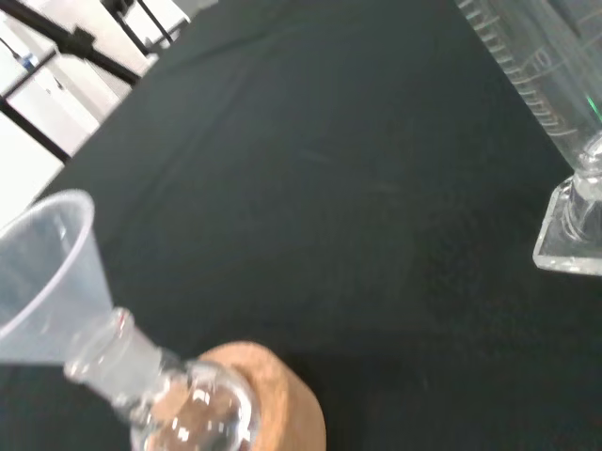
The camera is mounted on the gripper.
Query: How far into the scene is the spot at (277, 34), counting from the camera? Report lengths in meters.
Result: 0.60 m
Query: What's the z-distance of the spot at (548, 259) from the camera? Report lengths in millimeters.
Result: 235 mm
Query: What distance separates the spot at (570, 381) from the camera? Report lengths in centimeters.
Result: 20 cm
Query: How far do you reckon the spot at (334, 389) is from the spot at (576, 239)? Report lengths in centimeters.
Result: 12 cm
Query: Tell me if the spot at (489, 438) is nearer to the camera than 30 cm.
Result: Yep
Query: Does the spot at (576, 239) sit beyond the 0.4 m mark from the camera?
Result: Nope
